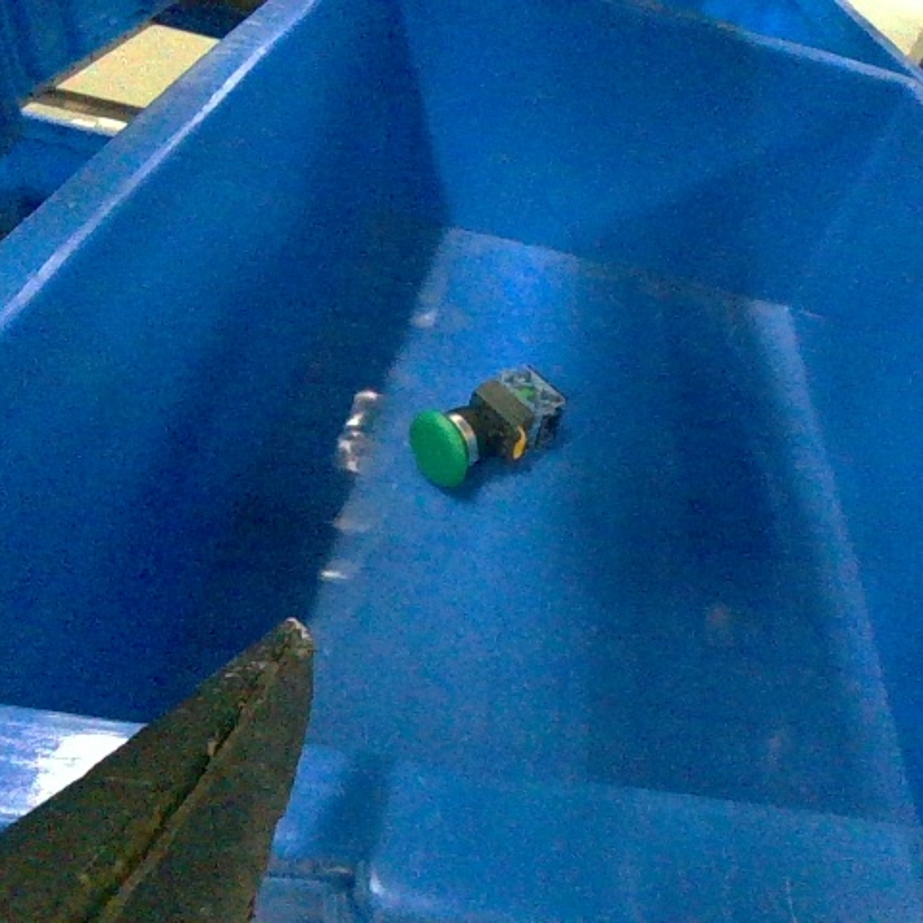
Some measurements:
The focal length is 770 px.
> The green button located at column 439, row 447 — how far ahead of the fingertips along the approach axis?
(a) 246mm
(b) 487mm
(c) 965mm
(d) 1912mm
(a)
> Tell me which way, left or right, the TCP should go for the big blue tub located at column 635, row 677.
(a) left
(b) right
(b)
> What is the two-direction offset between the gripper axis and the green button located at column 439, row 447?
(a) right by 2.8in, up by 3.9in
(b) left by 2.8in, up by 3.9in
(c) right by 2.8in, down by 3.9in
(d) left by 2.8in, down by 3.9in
(d)
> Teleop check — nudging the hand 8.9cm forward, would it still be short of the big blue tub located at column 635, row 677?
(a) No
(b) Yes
(b)
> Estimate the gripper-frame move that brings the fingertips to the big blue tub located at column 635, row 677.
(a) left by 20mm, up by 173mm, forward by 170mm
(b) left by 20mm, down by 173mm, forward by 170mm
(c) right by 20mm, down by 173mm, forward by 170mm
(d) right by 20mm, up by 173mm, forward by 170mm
(c)
